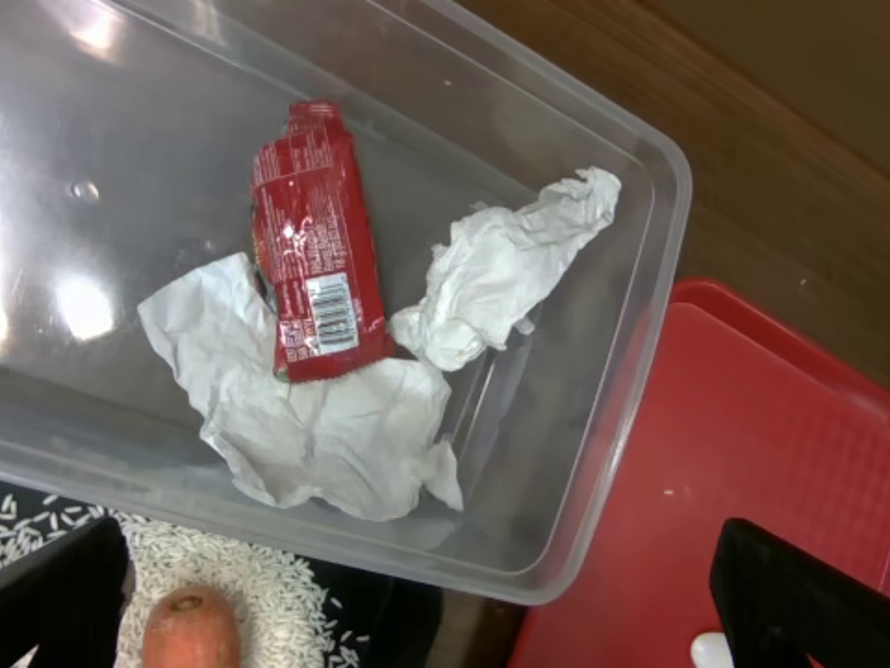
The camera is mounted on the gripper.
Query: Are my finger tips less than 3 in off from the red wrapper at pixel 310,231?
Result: no
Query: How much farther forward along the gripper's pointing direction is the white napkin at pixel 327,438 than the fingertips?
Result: about 14.3 cm
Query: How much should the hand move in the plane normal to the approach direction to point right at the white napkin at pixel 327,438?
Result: 4.2 cm left and 8.2 cm down
